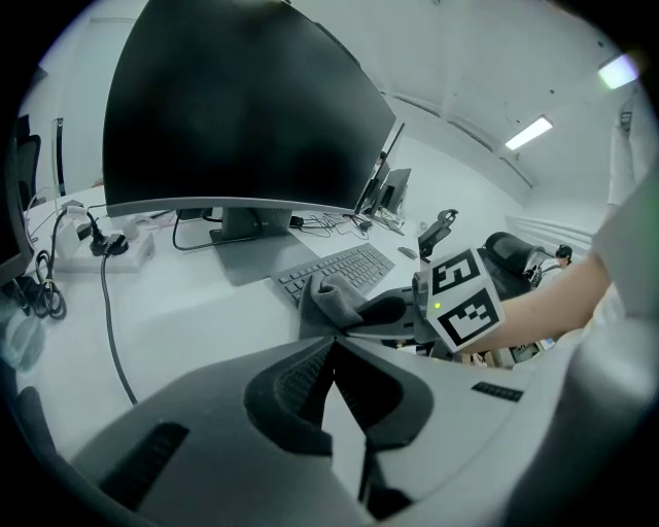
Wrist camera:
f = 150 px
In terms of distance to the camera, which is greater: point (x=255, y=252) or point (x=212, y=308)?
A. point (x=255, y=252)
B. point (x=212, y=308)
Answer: A. point (x=255, y=252)
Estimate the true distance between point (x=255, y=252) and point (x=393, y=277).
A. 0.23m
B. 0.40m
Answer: B. 0.40m
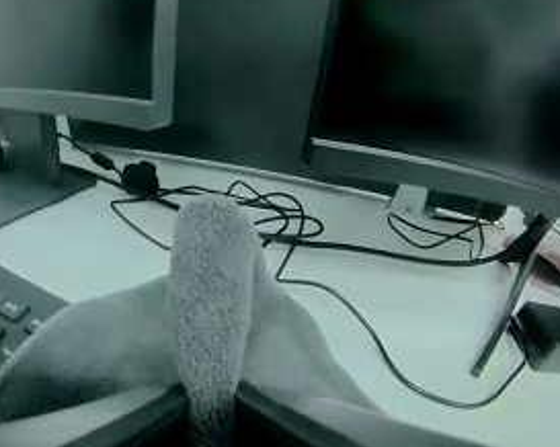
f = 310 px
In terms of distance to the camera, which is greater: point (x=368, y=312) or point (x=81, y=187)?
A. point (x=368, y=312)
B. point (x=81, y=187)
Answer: B. point (x=81, y=187)
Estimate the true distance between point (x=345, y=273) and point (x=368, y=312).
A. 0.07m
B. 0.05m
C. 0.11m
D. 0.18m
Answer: B. 0.05m
